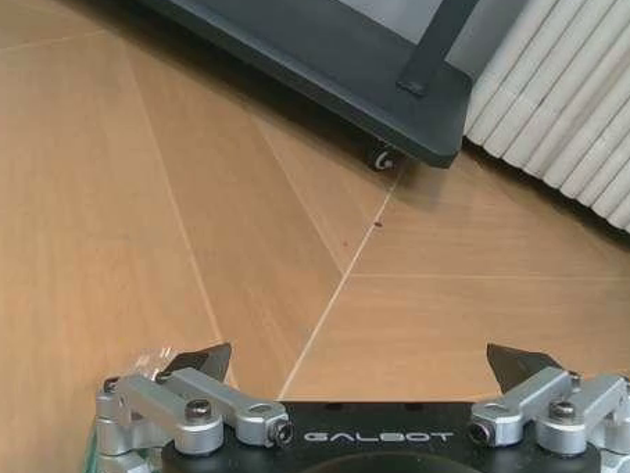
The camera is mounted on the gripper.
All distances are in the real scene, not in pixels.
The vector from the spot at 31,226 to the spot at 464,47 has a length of 82.2cm.
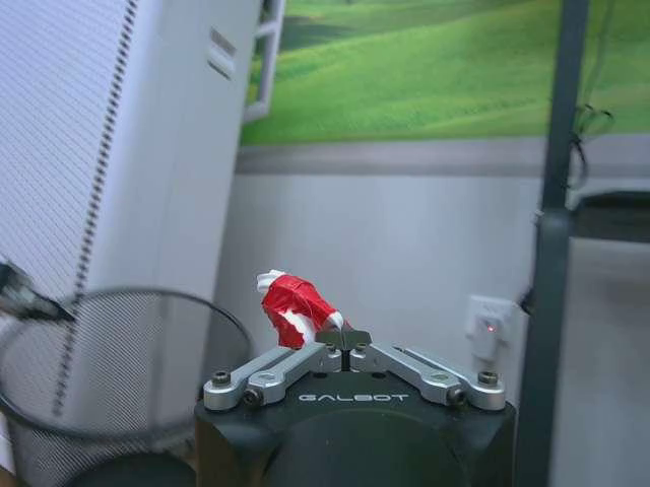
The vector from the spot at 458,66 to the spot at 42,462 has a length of 109.3cm.
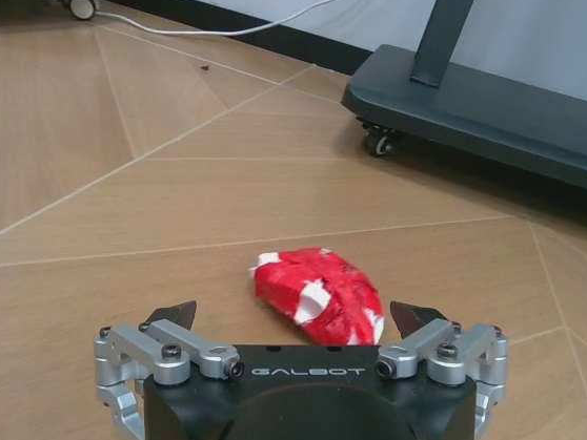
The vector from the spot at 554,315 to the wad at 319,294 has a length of 22.7cm.
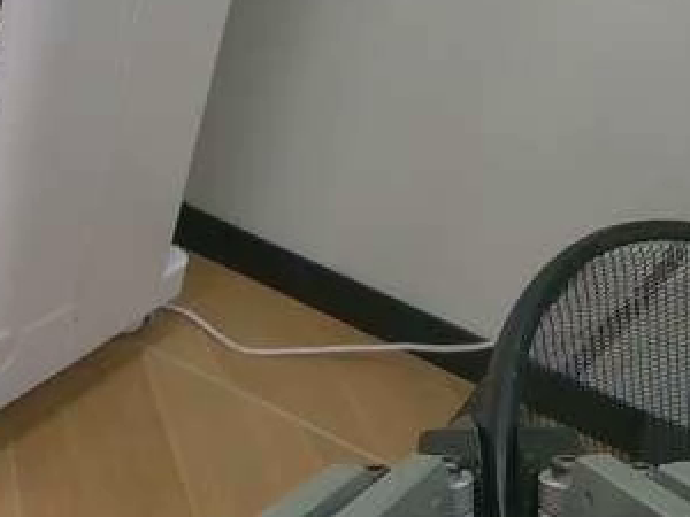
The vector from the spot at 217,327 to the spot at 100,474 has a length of 30.2cm.
